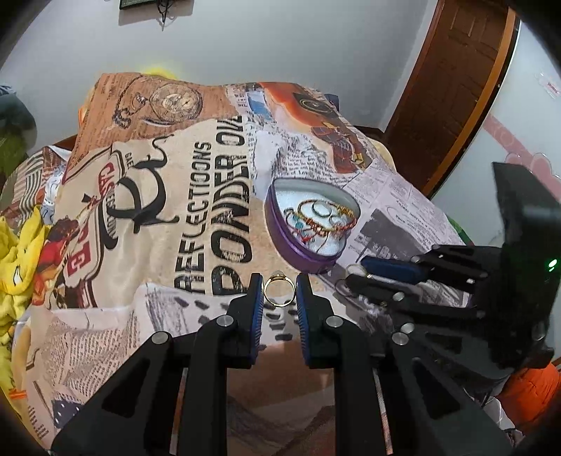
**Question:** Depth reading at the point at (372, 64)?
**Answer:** About 1.319m from the camera.

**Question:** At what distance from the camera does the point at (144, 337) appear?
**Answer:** Somewhere near 0.095m.

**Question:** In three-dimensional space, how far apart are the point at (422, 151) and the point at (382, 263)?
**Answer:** ~2.021m

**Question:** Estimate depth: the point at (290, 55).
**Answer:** Around 1.099m.

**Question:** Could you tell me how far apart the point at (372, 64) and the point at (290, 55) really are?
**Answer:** About 0.778m.

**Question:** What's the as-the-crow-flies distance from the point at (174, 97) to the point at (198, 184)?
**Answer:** It comes to 0.342m.

